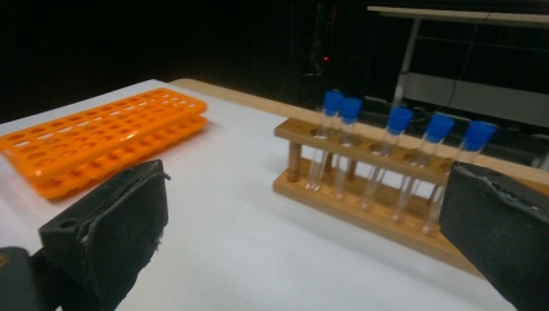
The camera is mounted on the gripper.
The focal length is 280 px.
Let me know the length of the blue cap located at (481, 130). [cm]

~2.3 cm.

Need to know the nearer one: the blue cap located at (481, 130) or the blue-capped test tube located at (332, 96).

The blue cap.

